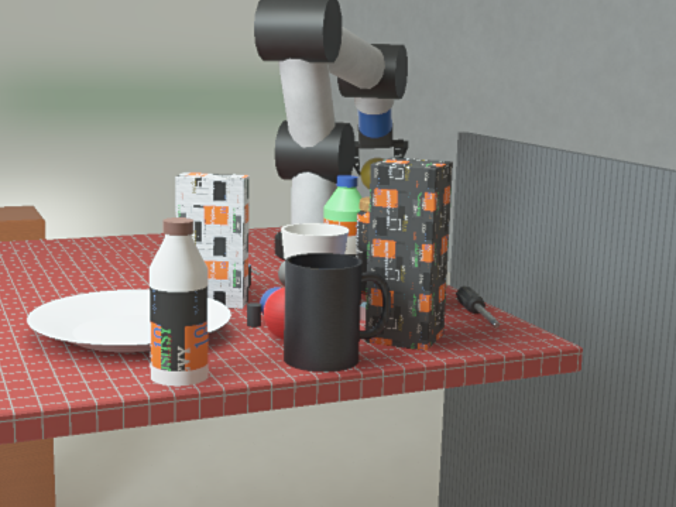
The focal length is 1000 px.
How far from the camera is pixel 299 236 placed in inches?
48.46

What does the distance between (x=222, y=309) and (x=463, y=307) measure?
1.079ft

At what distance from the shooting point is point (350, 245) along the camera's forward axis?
4.655 ft

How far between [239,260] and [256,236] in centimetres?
47.9

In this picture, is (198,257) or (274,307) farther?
(274,307)

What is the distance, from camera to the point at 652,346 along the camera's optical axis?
1.479 meters

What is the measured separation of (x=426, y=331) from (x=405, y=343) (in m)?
0.030

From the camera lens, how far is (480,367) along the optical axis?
110.3cm

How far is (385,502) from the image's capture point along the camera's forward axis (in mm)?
2765

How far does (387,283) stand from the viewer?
112.3 cm

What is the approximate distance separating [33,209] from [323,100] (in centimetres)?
119.0

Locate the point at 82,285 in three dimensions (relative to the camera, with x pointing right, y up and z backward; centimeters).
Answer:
(-35.2, -4.5, -136.4)

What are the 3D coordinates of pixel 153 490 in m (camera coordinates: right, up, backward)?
(-0.520, -0.666, -2.785)

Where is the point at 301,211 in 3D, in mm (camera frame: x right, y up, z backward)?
(-57, 66, -1549)

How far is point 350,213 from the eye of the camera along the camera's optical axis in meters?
1.409

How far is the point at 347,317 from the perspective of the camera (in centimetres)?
103.8

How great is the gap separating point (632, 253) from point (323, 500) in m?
1.508

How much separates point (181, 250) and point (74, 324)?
26.5 cm

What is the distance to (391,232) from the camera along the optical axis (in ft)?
3.639
